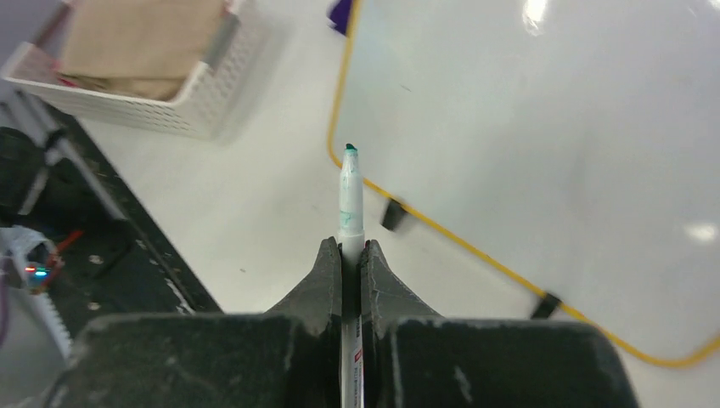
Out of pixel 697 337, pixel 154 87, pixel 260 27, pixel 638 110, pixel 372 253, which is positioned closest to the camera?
pixel 372 253

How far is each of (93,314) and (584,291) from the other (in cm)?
47.9

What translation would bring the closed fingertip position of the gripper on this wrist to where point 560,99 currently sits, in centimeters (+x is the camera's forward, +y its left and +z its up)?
(9.3, -13.7, 8.7)

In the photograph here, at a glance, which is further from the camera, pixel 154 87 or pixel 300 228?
pixel 154 87

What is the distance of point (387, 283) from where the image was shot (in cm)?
9.7

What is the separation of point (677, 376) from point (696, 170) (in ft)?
0.581

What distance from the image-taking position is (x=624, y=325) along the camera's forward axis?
10.71 inches

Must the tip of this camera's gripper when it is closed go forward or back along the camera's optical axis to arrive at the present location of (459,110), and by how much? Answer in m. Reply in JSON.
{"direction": "forward", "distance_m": 0.139}

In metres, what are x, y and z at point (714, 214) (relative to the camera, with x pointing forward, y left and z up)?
(0.217, -0.212, -0.006)

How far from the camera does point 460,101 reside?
28.6 cm

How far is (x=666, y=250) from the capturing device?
0.238 meters

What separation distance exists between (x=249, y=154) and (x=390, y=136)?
0.203 meters

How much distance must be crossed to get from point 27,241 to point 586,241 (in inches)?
24.17

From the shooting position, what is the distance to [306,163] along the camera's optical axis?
433mm

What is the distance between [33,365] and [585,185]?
55.4 centimetres

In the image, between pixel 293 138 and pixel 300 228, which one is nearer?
pixel 300 228

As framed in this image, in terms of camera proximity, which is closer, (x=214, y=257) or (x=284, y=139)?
(x=214, y=257)

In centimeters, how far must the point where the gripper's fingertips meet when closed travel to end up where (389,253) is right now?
22.4

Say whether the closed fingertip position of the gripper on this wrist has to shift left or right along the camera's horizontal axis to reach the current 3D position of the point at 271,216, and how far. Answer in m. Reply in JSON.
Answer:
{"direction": "left", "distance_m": 0.096}

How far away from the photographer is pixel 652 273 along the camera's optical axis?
0.813ft

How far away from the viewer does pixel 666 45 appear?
0.665ft

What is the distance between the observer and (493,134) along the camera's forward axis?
0.916 ft

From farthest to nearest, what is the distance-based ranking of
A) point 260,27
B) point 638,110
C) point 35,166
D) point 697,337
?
point 260,27 > point 35,166 > point 697,337 > point 638,110

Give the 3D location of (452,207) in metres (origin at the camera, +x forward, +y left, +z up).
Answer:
(0.325, -0.083, -0.002)

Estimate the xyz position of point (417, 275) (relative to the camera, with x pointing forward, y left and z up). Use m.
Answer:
(0.354, -0.057, -0.068)

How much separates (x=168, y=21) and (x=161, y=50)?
0.132ft

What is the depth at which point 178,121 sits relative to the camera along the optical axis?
0.444 metres
